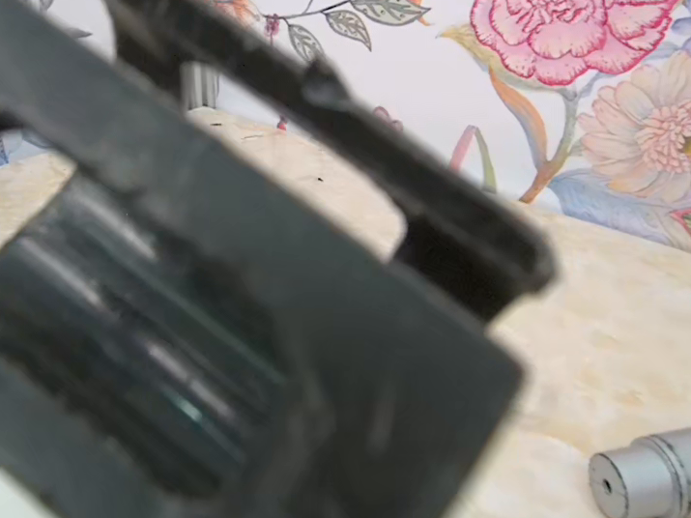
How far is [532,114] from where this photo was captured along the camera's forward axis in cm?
58.6

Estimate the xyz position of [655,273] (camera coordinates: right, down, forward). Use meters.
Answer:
(0.209, 0.007, 0.488)

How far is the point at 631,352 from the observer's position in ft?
1.345

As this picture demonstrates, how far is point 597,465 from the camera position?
30.1 cm

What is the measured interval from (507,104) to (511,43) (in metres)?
0.050

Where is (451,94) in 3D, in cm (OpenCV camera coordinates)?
(9.5, -14.8, 62.7)

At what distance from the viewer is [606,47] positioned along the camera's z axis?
53.4cm

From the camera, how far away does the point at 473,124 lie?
624 millimetres

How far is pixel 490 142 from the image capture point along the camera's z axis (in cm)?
62.1

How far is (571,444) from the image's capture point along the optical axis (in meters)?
0.342

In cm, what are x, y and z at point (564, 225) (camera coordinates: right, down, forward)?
(16.8, -2.7, 54.6)

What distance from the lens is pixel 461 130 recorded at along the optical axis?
0.633 meters

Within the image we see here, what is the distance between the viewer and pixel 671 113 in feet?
1.720
